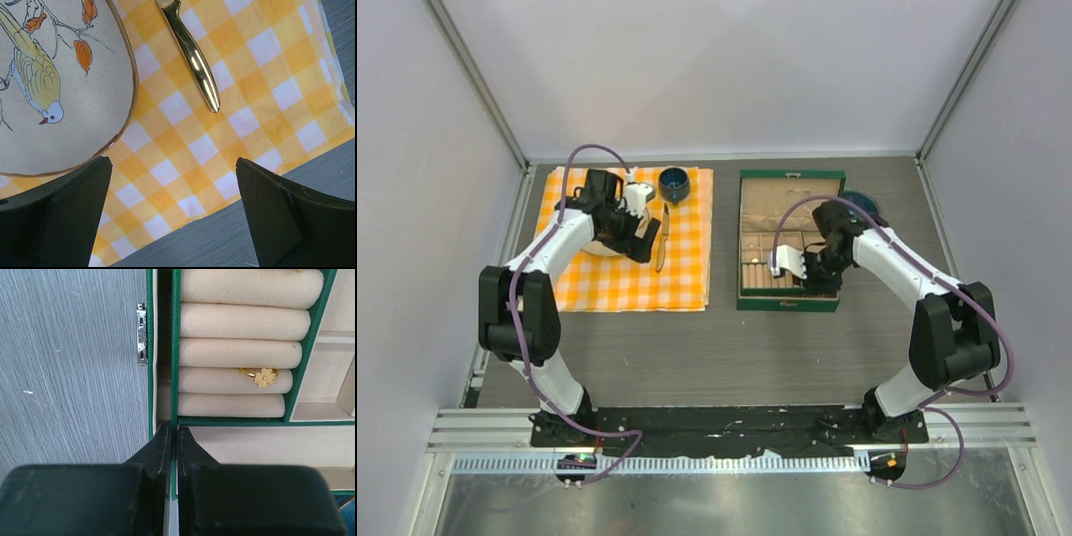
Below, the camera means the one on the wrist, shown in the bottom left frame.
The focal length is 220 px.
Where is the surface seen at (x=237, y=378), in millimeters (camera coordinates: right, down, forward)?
(35, -14, 130)

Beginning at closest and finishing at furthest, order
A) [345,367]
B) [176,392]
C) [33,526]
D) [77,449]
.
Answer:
[33,526]
[176,392]
[345,367]
[77,449]

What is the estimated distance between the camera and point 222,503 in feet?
0.100

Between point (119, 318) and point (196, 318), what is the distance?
0.089 meters

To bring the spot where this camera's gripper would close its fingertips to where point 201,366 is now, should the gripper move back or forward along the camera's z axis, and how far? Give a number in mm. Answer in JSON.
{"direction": "back", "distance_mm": 24}

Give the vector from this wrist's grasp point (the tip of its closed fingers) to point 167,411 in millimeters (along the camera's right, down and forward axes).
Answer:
(-5, -11, 11)

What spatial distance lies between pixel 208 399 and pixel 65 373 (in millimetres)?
138

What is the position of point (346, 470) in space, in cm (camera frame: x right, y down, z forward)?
(14.1, 5.7, 18.1)

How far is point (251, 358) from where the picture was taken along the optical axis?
0.123 meters

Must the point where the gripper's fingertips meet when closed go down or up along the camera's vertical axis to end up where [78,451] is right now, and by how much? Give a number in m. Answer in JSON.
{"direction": "down", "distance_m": 0.037}

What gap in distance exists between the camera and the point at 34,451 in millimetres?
238

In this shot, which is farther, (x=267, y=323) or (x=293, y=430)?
(x=293, y=430)

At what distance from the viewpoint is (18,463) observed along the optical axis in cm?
24.5

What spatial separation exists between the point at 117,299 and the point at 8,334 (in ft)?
0.312

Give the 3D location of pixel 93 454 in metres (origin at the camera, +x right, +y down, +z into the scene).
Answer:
(-0.096, 0.060, 0.245)

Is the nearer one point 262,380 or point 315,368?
point 262,380

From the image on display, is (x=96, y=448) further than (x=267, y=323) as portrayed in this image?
Yes

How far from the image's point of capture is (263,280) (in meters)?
0.106

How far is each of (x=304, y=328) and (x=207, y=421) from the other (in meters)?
0.076

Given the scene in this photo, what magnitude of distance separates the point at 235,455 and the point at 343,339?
0.355ft

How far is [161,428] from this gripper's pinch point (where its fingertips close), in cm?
2.4

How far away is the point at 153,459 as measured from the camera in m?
0.083

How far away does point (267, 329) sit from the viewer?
117 mm

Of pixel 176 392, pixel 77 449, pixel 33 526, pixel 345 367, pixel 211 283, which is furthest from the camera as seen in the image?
pixel 77 449

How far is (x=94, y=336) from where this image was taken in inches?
7.12

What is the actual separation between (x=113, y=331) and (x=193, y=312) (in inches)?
3.71

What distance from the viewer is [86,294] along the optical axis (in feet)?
0.542
